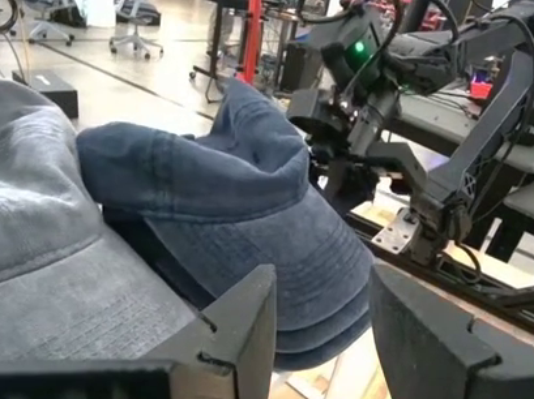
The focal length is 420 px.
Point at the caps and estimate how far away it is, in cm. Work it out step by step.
Pixel: (320, 340)
Edges: (182, 274), (304, 143)
Apparent span = √((304 − 182)² + (274 − 143)²) = 179 px
Physical span ≈ 12.4 cm
Distance from the camera = focal length × physical span / apparent span = 420 × 12.4 / 179 = 29.1 cm
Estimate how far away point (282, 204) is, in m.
0.28
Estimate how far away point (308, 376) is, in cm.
48.0
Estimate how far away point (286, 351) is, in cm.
26.9
